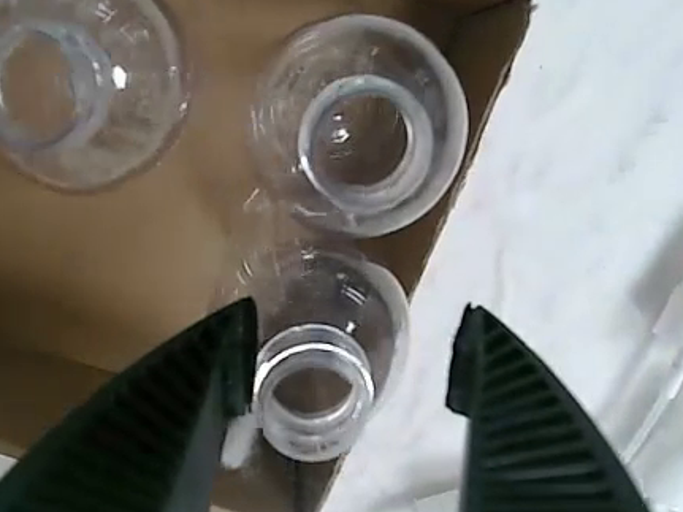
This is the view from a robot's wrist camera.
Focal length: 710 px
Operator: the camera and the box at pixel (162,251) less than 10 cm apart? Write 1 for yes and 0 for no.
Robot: 0
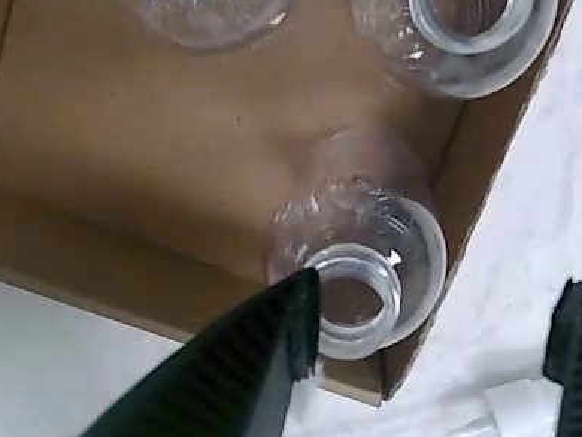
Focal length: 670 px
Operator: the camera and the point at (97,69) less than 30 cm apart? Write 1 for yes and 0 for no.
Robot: 1
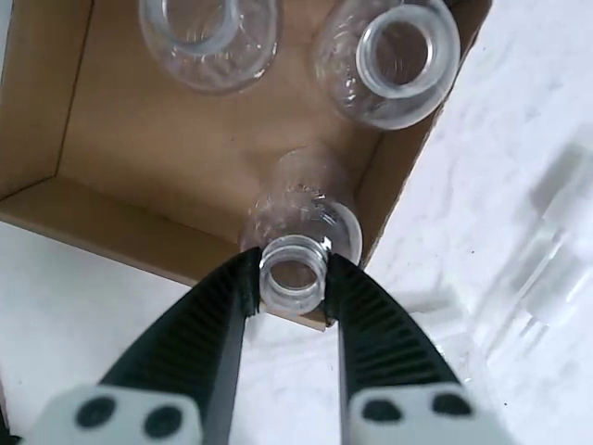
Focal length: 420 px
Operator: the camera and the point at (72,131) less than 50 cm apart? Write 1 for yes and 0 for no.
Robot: 1
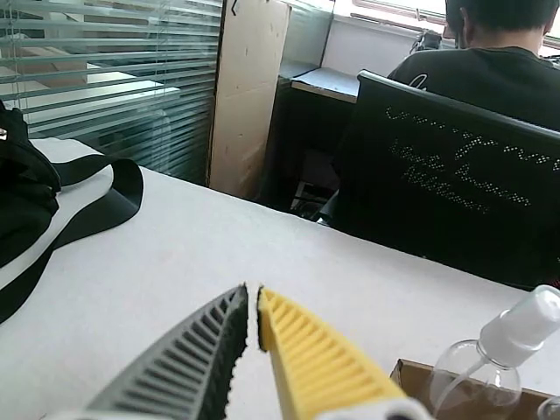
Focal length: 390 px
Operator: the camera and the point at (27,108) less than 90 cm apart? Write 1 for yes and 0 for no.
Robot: 1
